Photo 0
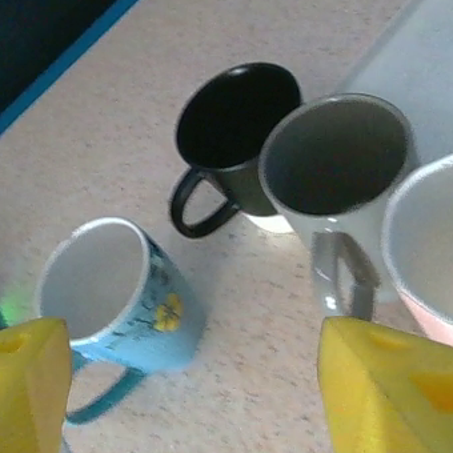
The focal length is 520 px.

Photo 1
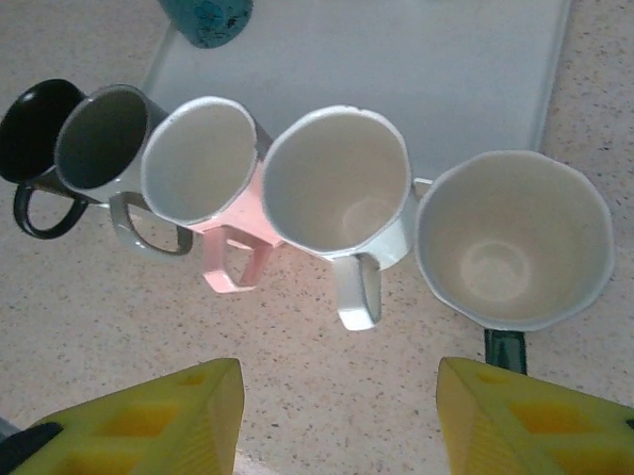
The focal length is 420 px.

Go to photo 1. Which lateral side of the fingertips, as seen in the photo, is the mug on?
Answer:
right
